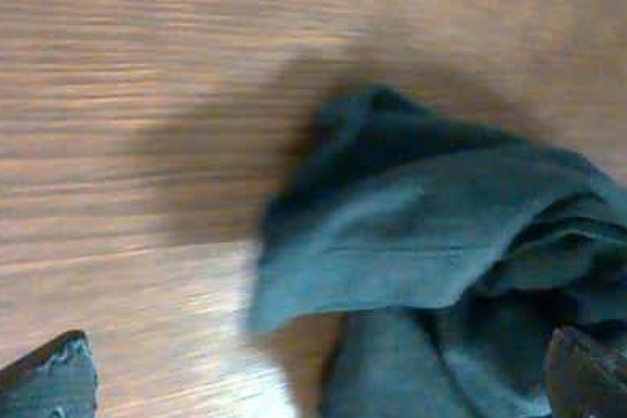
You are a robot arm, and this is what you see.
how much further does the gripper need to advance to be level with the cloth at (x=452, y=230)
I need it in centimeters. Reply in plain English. About 6.8 cm.
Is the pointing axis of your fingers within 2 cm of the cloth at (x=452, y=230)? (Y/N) N
